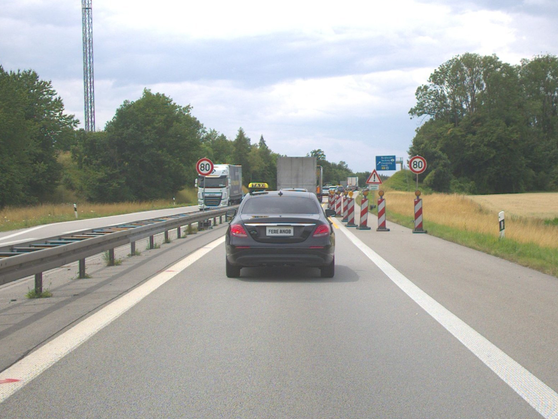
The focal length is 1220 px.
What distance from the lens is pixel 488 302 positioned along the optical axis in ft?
52.5

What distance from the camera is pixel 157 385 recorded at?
30.5ft

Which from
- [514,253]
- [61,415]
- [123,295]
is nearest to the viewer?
[61,415]

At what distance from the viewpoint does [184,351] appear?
1115 centimetres

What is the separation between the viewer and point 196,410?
27.0 feet

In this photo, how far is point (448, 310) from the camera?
14.9m

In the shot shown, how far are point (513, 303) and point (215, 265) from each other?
27.6 ft

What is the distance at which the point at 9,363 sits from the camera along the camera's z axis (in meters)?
10.5

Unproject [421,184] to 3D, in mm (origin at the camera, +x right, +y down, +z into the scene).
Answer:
(5989, -1062, 51428)

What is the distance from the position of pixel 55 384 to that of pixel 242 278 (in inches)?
422

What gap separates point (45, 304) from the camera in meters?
16.2

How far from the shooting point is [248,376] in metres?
9.71

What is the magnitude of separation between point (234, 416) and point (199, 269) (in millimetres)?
14038

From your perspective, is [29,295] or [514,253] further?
[514,253]

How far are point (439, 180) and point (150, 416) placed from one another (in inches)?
1738

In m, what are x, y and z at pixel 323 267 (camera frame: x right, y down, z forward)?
(0.69, 0.89, 19.12)

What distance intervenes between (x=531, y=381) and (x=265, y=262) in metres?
9.72

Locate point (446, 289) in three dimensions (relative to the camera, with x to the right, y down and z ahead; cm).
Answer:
(248, 117, 1800)

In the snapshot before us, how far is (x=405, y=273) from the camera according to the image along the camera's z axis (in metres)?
21.2

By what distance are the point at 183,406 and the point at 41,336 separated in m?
4.32

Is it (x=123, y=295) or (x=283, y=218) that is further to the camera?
(x=283, y=218)

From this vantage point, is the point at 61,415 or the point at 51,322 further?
the point at 51,322

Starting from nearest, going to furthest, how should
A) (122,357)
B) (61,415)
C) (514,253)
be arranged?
(61,415) < (122,357) < (514,253)
